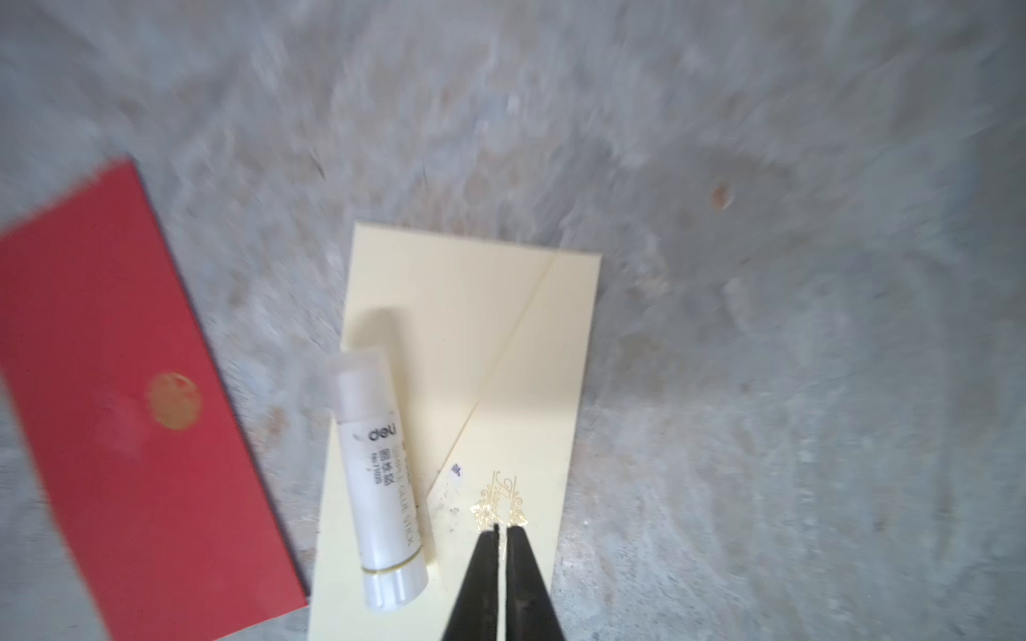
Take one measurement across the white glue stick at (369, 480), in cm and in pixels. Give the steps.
Actual size ≈ 2.6 cm
Endpoints: (347, 485), (408, 474)
Size in pixels = √((408 - 347)² + (485 - 474)²) = 62 px
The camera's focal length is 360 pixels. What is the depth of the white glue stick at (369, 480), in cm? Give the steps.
Distance from the camera = focal length × actual size / size in pixels = 360 × 2.6 / 62 = 15.1 cm
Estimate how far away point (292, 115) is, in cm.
16.8
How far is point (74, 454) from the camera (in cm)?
18.6
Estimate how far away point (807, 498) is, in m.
0.151
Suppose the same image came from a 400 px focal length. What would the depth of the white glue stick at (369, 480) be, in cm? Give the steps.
Distance from the camera = focal length × actual size / size in pixels = 400 × 2.6 / 62 = 16.8 cm
